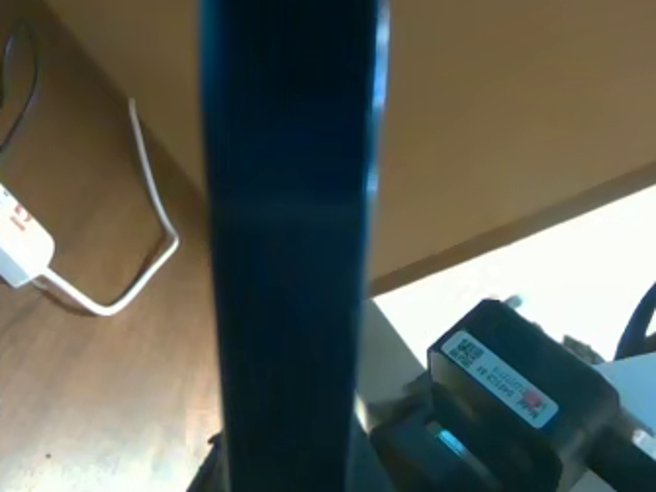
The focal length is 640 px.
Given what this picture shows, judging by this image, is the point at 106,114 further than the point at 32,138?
Yes

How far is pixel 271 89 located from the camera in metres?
0.04

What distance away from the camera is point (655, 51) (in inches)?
31.26

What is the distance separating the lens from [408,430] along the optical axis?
0.670ft

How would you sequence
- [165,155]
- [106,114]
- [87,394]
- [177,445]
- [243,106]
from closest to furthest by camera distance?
[243,106] < [87,394] < [177,445] < [106,114] < [165,155]

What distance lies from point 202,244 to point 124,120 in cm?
20.6

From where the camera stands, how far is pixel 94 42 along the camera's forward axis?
865mm

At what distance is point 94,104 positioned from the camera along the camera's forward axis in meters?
0.83

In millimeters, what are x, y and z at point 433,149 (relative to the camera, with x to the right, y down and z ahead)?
(147, -135, 887)

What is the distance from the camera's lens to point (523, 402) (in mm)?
155

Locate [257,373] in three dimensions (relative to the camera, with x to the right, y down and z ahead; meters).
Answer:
(-0.006, 0.011, 0.055)

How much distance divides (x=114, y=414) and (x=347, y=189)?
62.5 cm

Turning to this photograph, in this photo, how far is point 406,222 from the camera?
3.122 feet

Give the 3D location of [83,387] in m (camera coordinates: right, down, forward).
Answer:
(-0.228, 0.131, 0.593)

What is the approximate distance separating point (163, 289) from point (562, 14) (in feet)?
1.97

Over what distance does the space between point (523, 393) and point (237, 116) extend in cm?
13.2

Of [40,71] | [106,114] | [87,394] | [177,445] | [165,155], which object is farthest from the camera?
[165,155]

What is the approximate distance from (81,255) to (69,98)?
0.759ft

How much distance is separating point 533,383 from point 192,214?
2.664 feet

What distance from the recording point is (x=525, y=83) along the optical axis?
82.6 centimetres

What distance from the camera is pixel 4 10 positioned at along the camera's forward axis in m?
0.75

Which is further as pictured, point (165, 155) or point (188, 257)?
point (165, 155)

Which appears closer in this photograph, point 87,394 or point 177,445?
point 87,394
